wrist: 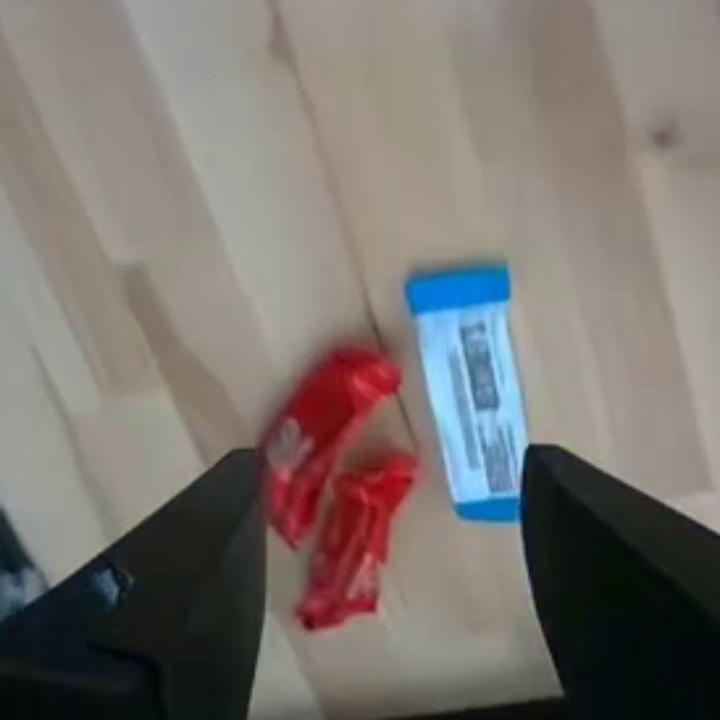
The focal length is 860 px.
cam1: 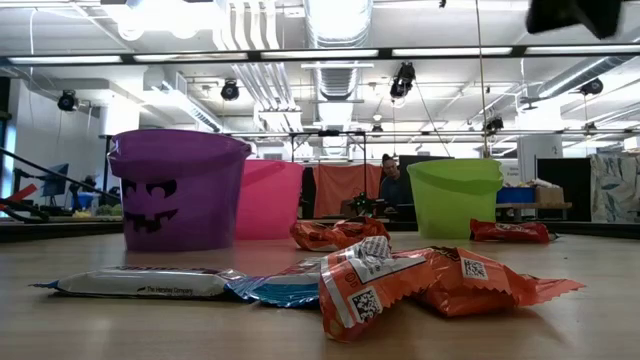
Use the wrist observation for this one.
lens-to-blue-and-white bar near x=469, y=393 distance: 29 centimetres
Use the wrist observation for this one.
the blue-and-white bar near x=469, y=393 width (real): 3 centimetres
